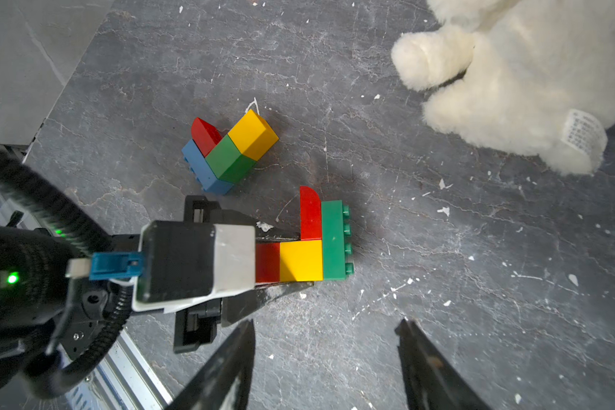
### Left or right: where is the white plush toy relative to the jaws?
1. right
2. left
1

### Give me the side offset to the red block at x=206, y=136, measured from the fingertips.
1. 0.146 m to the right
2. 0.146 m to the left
2

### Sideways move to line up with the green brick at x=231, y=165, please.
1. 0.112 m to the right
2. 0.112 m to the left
2

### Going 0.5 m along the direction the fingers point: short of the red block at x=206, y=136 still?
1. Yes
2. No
2

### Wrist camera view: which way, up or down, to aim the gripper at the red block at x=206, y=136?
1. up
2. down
1

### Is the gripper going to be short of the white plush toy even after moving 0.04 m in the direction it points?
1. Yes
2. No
1

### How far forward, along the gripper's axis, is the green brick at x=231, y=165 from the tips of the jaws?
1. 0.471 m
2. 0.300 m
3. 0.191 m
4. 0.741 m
3

